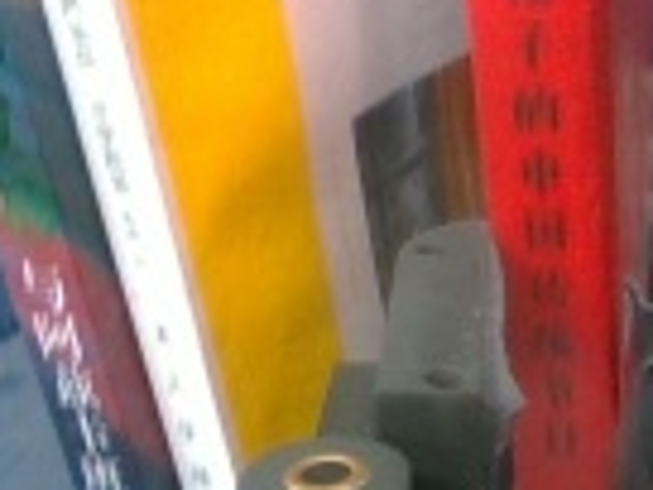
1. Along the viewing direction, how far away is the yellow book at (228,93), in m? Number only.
0.185
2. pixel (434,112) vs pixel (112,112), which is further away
pixel (434,112)
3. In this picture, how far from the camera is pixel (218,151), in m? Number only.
0.186
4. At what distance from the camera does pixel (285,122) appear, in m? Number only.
0.199
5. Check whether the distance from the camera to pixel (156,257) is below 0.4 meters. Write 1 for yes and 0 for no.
1
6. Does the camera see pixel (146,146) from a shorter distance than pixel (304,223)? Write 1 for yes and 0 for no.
1
